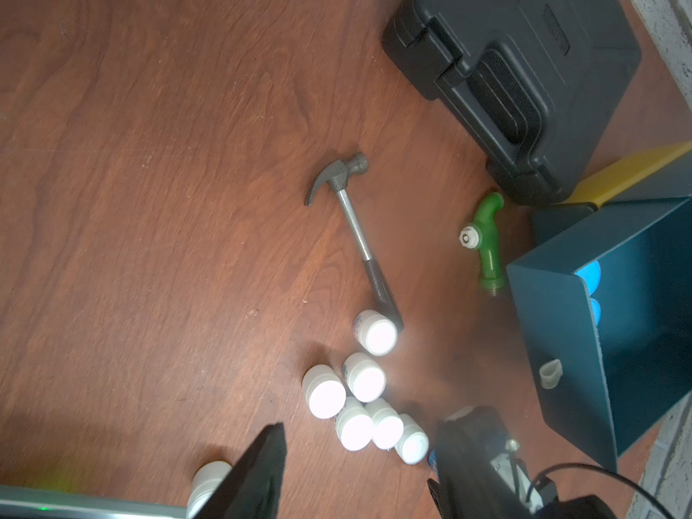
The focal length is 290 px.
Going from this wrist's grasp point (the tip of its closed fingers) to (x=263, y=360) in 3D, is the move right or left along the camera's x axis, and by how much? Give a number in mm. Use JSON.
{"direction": "left", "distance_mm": 81}

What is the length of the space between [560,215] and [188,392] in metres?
0.41

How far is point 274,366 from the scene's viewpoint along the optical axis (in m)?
0.27

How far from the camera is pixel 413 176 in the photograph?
298 mm

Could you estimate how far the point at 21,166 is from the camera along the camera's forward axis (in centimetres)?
20.8

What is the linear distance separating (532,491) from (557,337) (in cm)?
13.0

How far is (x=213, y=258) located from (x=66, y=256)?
94 mm

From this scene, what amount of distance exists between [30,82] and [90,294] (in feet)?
0.45

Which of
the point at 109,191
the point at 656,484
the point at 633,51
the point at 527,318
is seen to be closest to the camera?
the point at 109,191

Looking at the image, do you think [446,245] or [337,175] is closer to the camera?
[337,175]

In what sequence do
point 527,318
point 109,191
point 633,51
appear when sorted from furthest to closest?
point 633,51
point 527,318
point 109,191

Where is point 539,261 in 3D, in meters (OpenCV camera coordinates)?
(0.165, 0.002, 0.237)

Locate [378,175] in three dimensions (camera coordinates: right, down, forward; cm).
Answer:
(3.3, -7.7, 28.7)

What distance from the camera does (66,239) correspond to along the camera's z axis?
219 mm

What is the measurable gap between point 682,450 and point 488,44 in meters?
0.79

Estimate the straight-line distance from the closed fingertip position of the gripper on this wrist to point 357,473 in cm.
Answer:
27.7

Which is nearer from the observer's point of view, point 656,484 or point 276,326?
point 276,326

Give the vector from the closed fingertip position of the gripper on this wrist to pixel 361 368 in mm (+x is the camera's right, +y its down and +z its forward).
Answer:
(9, 42, 174)

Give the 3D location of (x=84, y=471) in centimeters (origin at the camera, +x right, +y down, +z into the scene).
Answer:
(-20.2, 15.3, 23.3)

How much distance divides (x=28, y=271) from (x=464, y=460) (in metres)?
0.29

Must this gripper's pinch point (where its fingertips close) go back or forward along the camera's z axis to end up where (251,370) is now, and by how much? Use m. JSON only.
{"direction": "forward", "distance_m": 0.173}

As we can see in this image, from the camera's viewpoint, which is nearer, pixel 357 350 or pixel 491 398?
pixel 357 350

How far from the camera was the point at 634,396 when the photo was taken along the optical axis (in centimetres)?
29.0

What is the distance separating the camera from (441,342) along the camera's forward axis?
1.080 ft

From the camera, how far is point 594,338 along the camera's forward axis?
207mm

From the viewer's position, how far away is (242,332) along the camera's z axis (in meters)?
0.26

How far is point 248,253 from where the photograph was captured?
0.26 metres
